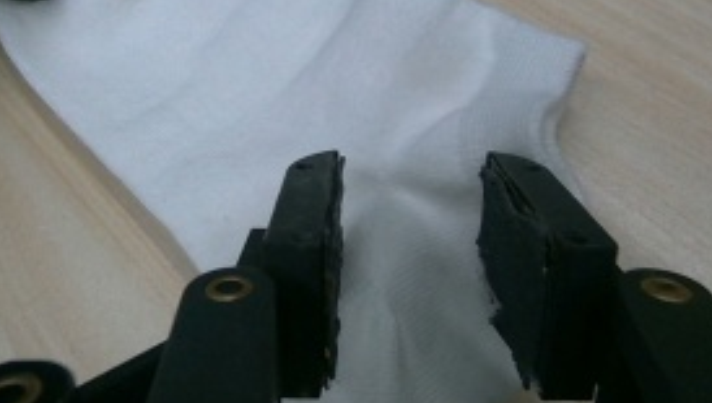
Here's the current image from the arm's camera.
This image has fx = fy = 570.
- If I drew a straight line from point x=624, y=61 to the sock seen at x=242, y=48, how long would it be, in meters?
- About 0.090 meters.
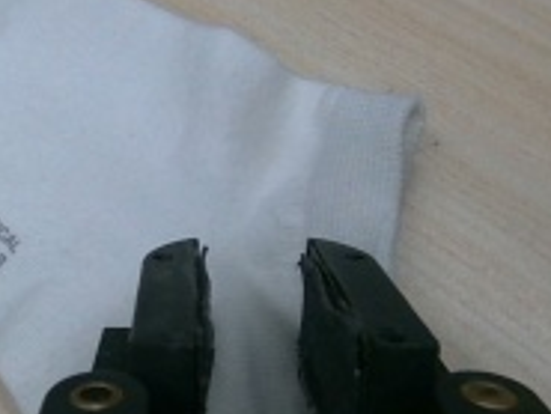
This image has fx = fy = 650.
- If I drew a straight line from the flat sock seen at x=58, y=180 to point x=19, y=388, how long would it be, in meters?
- About 0.042 meters.
